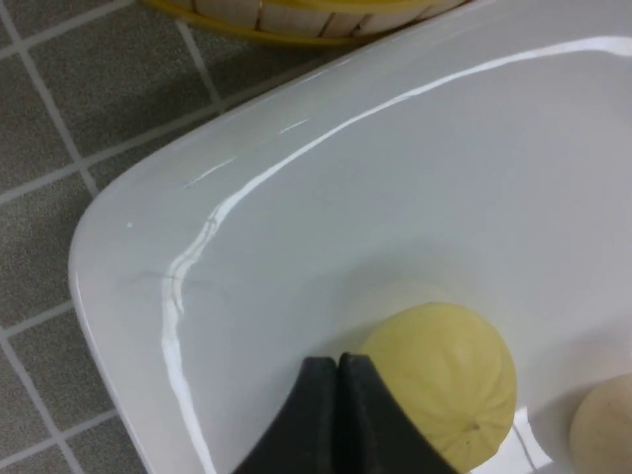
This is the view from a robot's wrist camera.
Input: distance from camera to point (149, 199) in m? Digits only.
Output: 0.174
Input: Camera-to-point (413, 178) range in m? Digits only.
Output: 0.198
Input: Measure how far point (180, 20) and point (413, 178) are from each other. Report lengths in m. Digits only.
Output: 0.090
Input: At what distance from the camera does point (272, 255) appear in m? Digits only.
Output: 0.193
